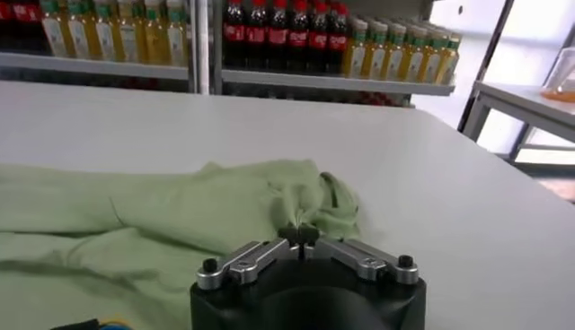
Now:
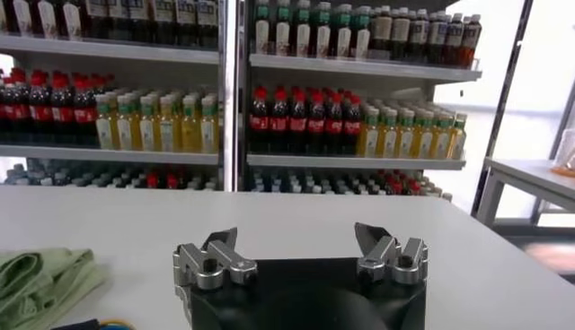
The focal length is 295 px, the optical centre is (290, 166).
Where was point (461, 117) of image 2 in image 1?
[456, 36]
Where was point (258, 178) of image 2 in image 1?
hidden
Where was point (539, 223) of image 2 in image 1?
[517, 160]
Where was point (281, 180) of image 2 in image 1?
hidden
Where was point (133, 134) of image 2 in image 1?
[90, 40]
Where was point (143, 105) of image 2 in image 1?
[97, 4]
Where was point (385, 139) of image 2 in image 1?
[373, 58]
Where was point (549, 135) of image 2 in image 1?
[541, 67]
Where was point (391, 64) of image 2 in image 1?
out of view
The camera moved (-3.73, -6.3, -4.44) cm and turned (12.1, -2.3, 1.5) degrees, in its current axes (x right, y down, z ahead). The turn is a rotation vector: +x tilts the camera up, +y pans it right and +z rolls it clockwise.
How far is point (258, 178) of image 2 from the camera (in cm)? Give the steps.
In image 1: hidden, so can't triangulate
Estimated depth ≈ 127.9 cm
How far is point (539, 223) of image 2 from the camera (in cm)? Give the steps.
In image 1: (517, 160)
Lens distortion: small
Corrected for the turn = (517, 160) rotated by (-12.1, 2.3, -1.5) degrees = (541, 217)
Shift in y = 217 - 223 = -6 px, too small to triangulate
Estimated depth ≈ 214.0 cm
